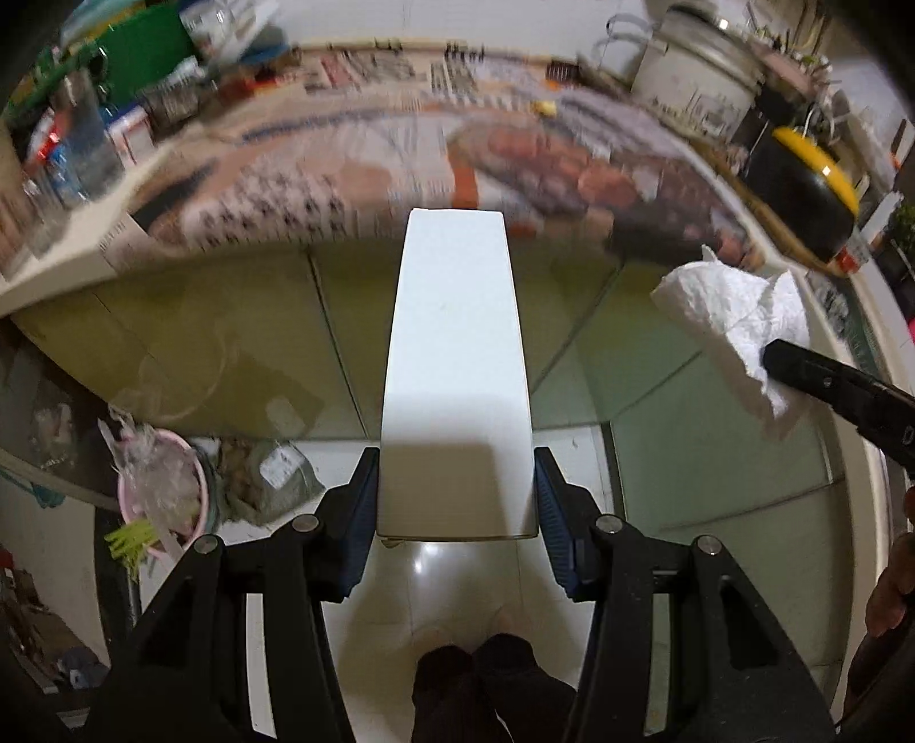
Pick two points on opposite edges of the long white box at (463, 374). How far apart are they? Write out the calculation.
Real size: about 4.3 cm
Opposite edges: (385, 376), (526, 374)
Size in pixels = sqrt((526 - 385)^2 + (376 - 374)^2) = 141 px
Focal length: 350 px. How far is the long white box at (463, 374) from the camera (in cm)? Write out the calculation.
Distance = focal length * real size / size in pixels = 350 * 4.3 / 141 = 10.7 cm
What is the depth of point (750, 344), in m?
0.118
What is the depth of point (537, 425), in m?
0.893
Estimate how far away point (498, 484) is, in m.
0.090
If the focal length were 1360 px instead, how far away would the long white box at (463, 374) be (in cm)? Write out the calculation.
Distance = focal length * real size / size in pixels = 1360 * 4.3 / 141 = 41.5 cm
